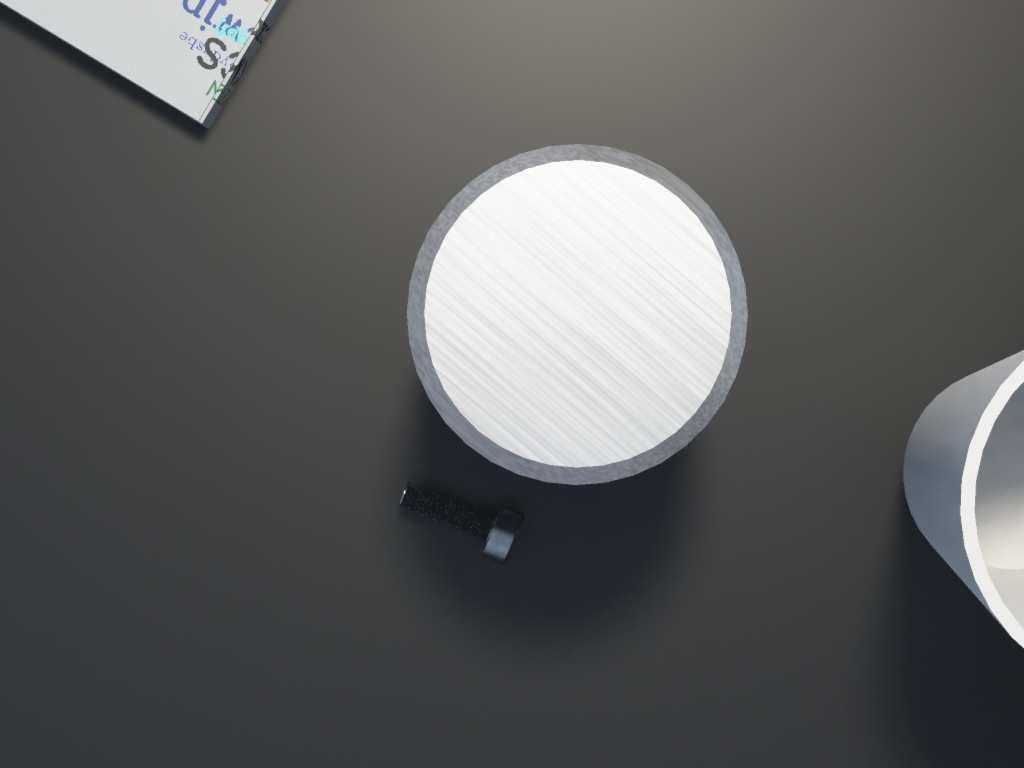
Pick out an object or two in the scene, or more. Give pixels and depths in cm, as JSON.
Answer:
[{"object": "can", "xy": [577, 314], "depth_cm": 38.5}]

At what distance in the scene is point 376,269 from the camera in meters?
0.495

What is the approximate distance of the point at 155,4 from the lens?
0.482 m

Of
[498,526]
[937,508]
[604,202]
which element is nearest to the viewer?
[604,202]

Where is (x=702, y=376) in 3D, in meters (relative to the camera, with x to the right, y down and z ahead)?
(0.041, -0.002, 0.385)

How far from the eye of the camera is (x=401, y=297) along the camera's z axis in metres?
0.495

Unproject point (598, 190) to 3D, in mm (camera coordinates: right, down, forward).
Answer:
(19, -42, 384)

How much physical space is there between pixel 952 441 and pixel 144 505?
0.725ft

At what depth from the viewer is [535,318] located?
385 millimetres

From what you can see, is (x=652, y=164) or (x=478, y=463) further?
(x=478, y=463)

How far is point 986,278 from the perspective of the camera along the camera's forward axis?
1.622ft

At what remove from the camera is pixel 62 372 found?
495mm

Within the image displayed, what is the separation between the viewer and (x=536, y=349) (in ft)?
1.263

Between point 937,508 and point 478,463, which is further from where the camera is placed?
point 478,463

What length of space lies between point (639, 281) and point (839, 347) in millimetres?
127

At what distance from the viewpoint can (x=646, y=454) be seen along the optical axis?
1.266ft

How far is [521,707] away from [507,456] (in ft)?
0.433

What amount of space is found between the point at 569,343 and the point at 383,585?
137mm
